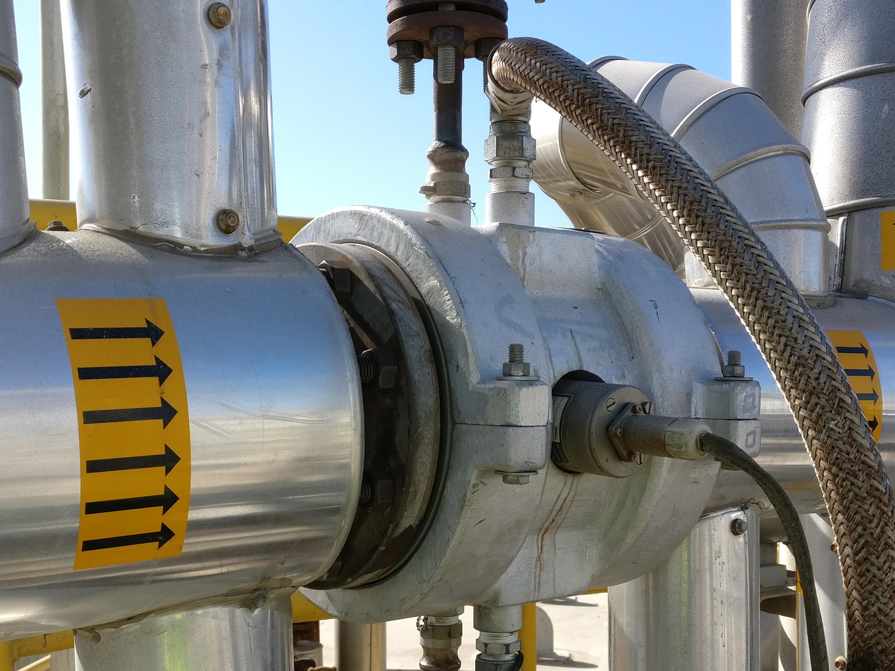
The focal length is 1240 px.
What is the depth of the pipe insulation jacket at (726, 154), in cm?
120.3
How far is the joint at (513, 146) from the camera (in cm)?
92.0
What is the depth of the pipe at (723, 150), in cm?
120.3
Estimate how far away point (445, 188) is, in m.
0.88
